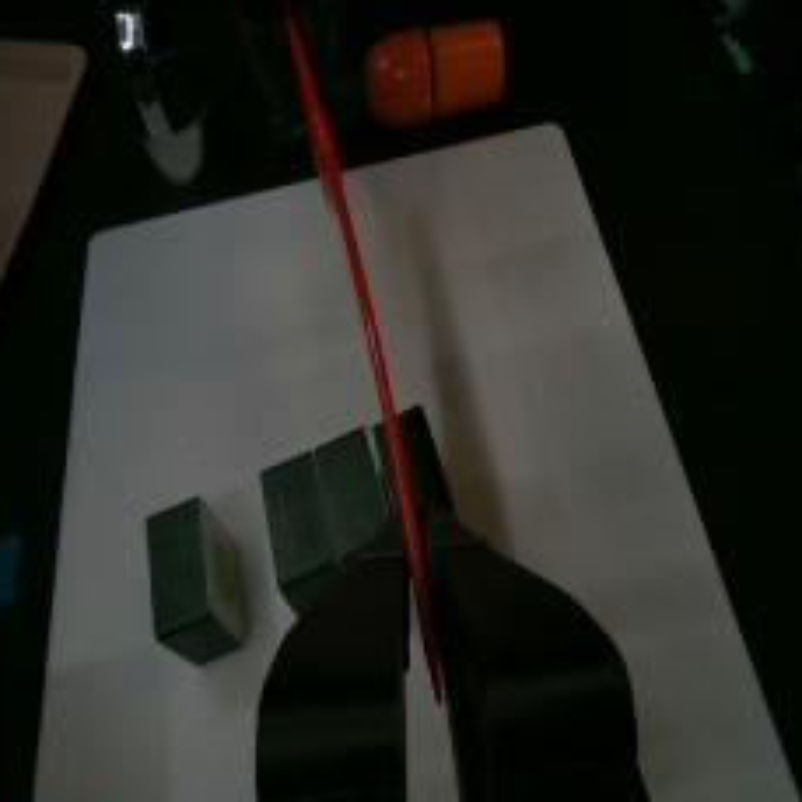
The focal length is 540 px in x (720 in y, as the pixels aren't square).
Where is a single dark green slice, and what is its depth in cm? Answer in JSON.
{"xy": [194, 576], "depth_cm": 16.7}
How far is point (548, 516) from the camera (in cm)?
19.4
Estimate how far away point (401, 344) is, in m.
0.223
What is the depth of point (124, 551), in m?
0.203
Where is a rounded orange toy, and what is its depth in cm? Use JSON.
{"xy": [443, 61], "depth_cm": 24.2}
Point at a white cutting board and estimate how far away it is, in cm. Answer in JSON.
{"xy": [604, 411], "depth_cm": 20.6}
